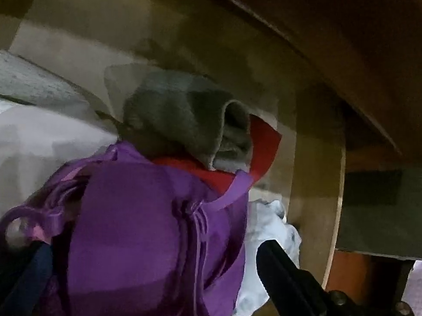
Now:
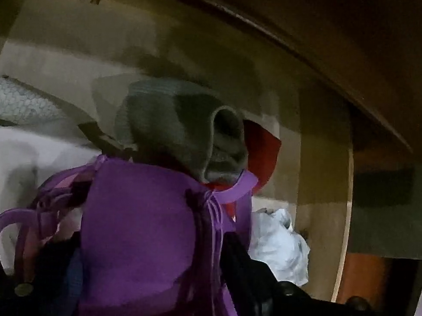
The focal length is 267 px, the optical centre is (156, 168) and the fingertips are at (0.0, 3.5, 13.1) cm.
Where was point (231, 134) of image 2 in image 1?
[238, 127]
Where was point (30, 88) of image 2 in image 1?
[46, 70]
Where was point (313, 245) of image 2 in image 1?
[304, 237]
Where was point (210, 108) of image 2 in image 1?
[221, 100]
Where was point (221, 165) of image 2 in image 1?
[228, 154]
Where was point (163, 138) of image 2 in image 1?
[173, 127]
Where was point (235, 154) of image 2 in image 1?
[242, 144]
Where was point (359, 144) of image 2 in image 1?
[352, 144]
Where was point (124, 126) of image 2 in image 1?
[134, 115]
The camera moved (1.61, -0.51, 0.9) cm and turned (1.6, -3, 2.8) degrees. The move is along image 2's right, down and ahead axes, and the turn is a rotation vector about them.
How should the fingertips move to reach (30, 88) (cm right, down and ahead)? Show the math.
Same point in image 1: (46, 70)
Lens distortion: noticeable, but triangulation still works here
Corrected for the turn = (46, 70) rotated by (-1.6, 3, -2.8) degrees = (59, 85)
Disparity in x = 59 - 30 = 29 px
Pixels from centre = 59 - 156 = -97 px
Depth = (focal length · move right - pixels from centre · move ahead) / disparity = (267 · 1.61 - (-97) · 0.9) / 29 = (429.87 - (-87.3)) / 29 = 517.17 / 29 = 17.8 cm
Right of the camera ≈ -9.4 cm
Down from the camera ≈ -6.0 cm
Offset = (right, down, depth) - fingertips = (-9.4, -6.0, 17.8) - (0.0, 3.5, 13.1) = (-9.4, -9.5, 4.7) cm
Would closing now pinch that exact spot? no
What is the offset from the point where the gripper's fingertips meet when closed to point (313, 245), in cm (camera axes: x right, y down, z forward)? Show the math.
Same point in image 1: (304, 237)
Lens distortion: too large to triangulate
Depth ≈ 23.1 cm
Right of the camera ≈ 16.2 cm
Down from the camera ≈ 8.0 cm
Offset = (right, down, depth) - fingertips = (16.2, 8.0, 23.1) - (0.0, 3.5, 13.1) = (16.2, 4.5, 10.0) cm
Would closing now pinch that exact spot? no
